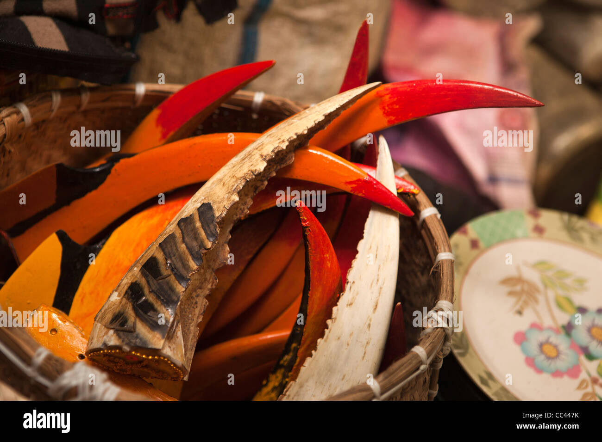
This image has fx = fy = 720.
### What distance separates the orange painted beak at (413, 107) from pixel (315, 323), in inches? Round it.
6 in

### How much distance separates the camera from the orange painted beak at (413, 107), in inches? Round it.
18 in

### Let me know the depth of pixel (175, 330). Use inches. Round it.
15 in

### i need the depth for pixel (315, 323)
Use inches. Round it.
17 in

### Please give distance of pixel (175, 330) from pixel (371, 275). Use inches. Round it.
5 in

